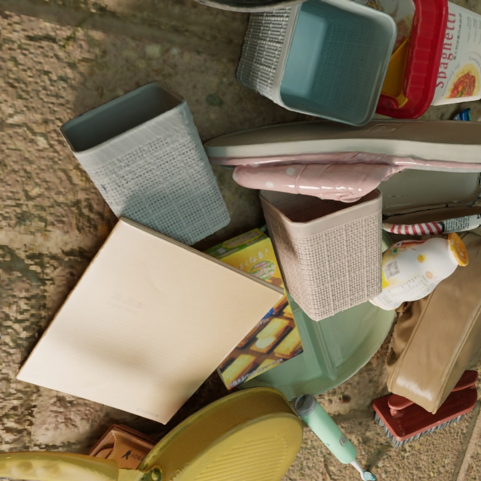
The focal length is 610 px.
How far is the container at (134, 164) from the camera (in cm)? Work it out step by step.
Opposite edges: (121, 95), (191, 245)
Physical span across the view ≈ 13.5 cm
Apparent span = √((191 - 121)² + (245 - 95)²) = 166 px
Distance = focal length × physical span / apparent span = 610 × 13.5 / 166 = 49.6 cm
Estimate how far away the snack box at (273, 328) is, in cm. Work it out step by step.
Opposite edges: (224, 240), (263, 373)
Physical span across the view ≈ 13.3 cm
Apparent span = √((263 - 224)² + (373 - 240)²) = 139 px
Distance = focal length × physical span / apparent span = 610 × 13.3 / 139 = 58.4 cm
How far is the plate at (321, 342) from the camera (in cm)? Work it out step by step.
Opposite edges: (241, 385), (394, 313)
Physical span across the view ≈ 18.3 cm
Apparent span = √((394 - 241)² + (385 - 313)²) = 169 px
Distance = focal length × physical span / apparent span = 610 × 18.3 / 169 = 66.1 cm
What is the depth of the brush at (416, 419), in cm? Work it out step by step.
Opposite edges: (379, 424), (476, 391)
Physical span across the view ≈ 13.2 cm
Apparent span = √((476 - 379)² + (424 - 391)²) = 102 px
Distance = focal length × physical span / apparent span = 610 × 13.2 / 102 = 78.9 cm
